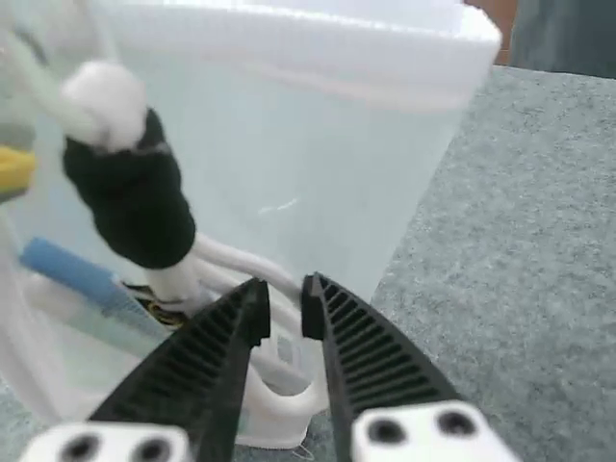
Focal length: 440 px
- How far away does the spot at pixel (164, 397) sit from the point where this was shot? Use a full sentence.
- The spot at pixel (164, 397) appears at a camera distance of 84 millimeters.
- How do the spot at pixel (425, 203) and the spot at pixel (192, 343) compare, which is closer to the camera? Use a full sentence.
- Of the spot at pixel (425, 203) and the spot at pixel (192, 343), nearest the camera position is the spot at pixel (192, 343).
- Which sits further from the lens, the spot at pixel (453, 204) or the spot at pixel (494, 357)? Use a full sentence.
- Seen from the camera, of the spot at pixel (494, 357) and the spot at pixel (453, 204) the further one is the spot at pixel (453, 204).
